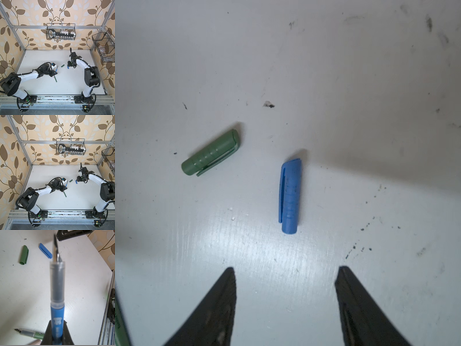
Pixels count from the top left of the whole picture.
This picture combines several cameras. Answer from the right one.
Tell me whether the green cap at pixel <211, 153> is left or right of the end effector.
left
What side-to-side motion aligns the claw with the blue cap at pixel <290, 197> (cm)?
right by 0.5 cm
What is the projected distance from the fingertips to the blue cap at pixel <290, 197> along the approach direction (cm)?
6.7 cm
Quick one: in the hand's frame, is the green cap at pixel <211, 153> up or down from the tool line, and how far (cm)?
up by 2.4 cm
